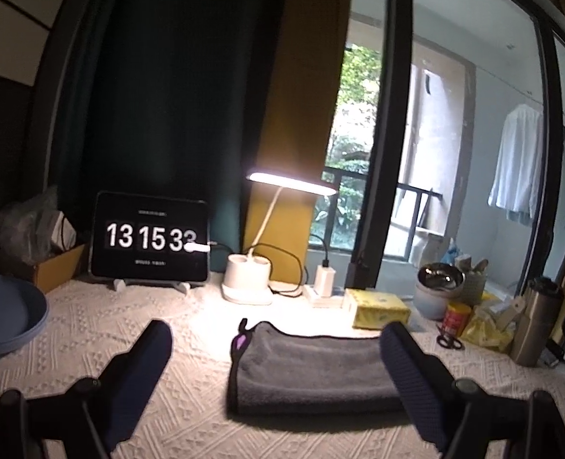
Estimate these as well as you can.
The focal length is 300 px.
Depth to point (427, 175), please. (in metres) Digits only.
2.572
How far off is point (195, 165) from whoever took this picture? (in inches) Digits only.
24.2
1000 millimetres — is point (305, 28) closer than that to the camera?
yes
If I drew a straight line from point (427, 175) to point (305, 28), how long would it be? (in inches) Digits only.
96.0
